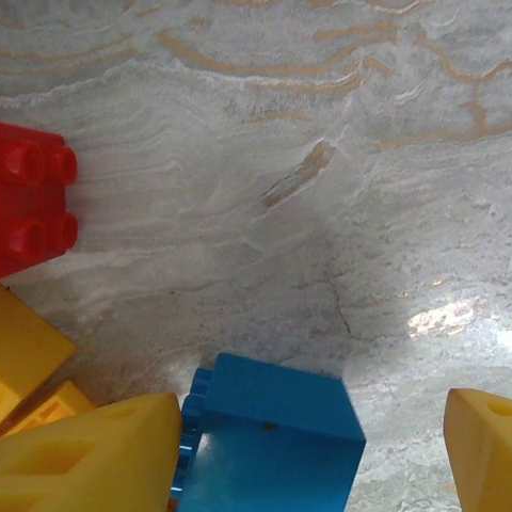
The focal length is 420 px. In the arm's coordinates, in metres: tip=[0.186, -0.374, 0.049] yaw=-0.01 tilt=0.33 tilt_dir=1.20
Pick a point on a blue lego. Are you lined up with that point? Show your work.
Blue lego: pixel (274, 442)
Going straight down, the gripper lands at: (307, 399)
Offset right in the picture ≈ -0.008 m
Offset up in the picture ≈ -0.006 m
Picture right, in the arm's axes = (cos(yaw), sin(yaw)) = (cos(-0.01), sin(-0.01)) = (1.000, -0.010)
Picture up, in the arm's axes = (-sin(yaw), cos(yaw)) = (0.010, 1.000)
Move = offset right * picture right + offset up * picture up = -0.008 * (1.000, -0.010) + (-0.006) * (0.010, 1.000) = (-0.008, -0.006) m
Goal = tip + move = (0.186, -0.374) + (-0.008, -0.006) = (0.178, -0.380) m
Distance to move = sqrt((-0.008)^2 + (-0.006)^2) = 0.010 m
Lined up (within 0.02 m)? 0.010 < 0.02, so yes
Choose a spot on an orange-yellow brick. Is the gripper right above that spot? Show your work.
Orange-yellow brick: pixel (12, 351)
Going straight down, the gripper lands at: (307, 399)
Offset right in the picture ≈ -0.070 m
Offset up in the picture ≈ 0.011 m
Picture right, in the arm's axes = (cos(yaw), sin(yaw)) = (cos(-0.01), sin(-0.01)) = (1.000, -0.010)
Picture up, in the arm's axes = (-sin(yaw), cos(yaw)) = (0.010, 1.000)
Move = offset right * picture right + offset up * picture up = -0.070 * (1.000, -0.010) + 0.011 * (0.010, 1.000) = (-0.070, 0.012) m
Goal = tip + move = (0.186, -0.374) + (-0.070, 0.012) = (0.116, -0.362) m
Distance to move = sqrt((-0.070)^2 + 0.012^2) = 0.071 m
Lined up (within 0.02 m)? 0.071 >= 0.02, so no
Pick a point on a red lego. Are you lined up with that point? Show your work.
Red lego: pixel (16, 171)
Going straight down, the gripper lands at: (307, 399)
Offset right in the picture ≈ -0.060 m
Offset up in the picture ≈ 0.053 m
Picture right, in the arm's axes = (cos(yaw), sin(yaw)) = (cos(-0.01), sin(-0.01)) = (1.000, -0.010)
Picture up, in the arm's axes = (-sin(yaw), cos(yaw)) = (0.010, 1.000)
Move = offset right * picture right + offset up * picture up = -0.060 * (1.000, -0.010) + 0.053 * (0.010, 1.000) = (-0.059, 0.054) m
Goal = tip + move = (0.186, -0.374) + (-0.059, 0.054) = (0.127, -0.320) m
Distance to move = sqrt((-0.059)^2 + 0.054^2) = 0.080 m
Lined up (within 0.02 m)? 0.080 >= 0.02, so no
